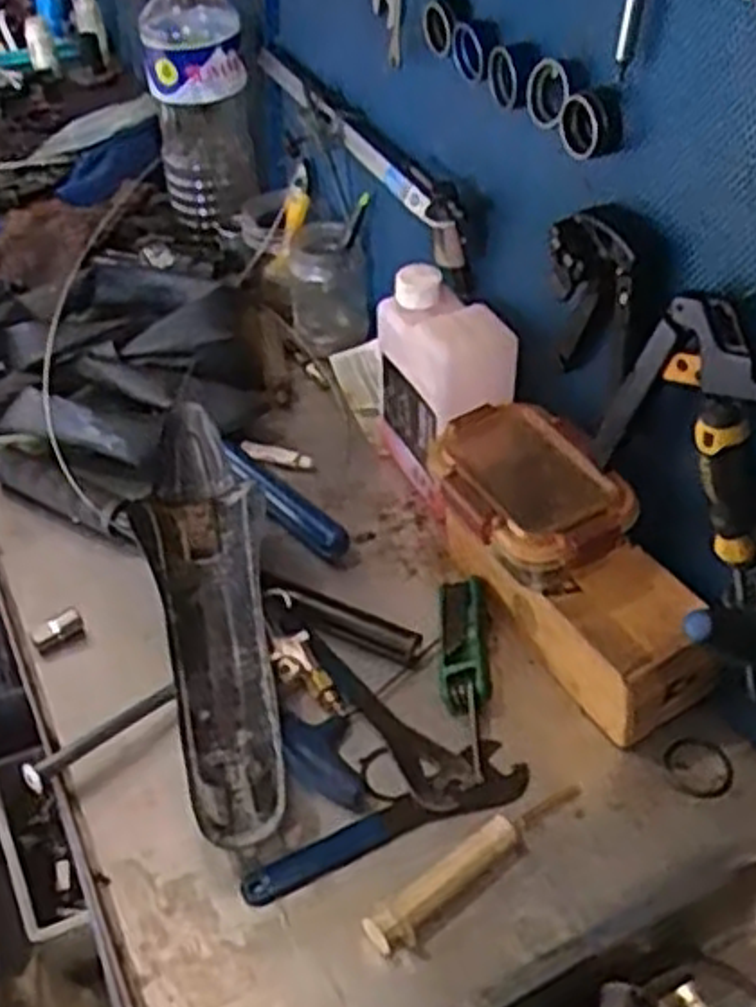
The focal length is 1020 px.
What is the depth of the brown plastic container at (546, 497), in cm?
71.5
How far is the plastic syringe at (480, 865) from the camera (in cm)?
61.9
